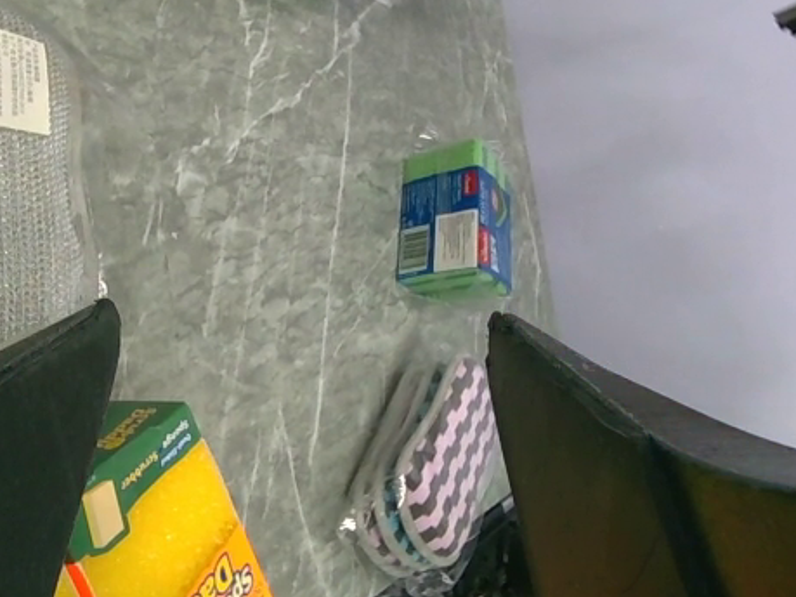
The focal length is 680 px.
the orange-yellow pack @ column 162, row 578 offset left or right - Left: 0.06 m.
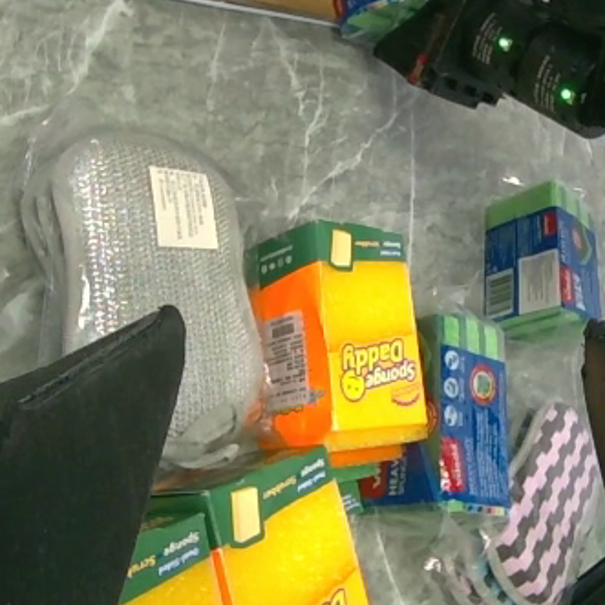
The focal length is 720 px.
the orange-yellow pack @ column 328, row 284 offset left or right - Left: 0.04 m.
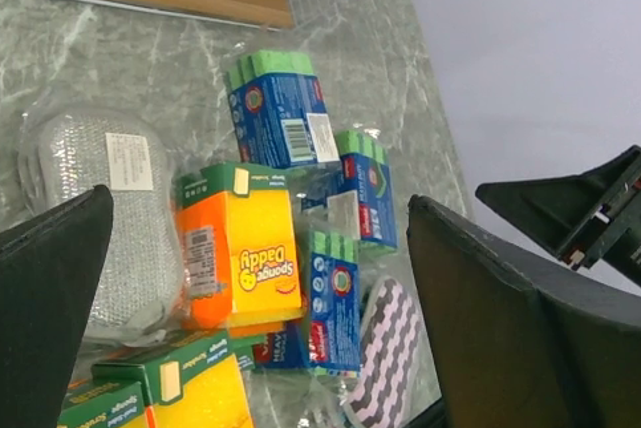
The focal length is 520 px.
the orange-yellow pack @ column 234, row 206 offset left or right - Left: 0.03 m.
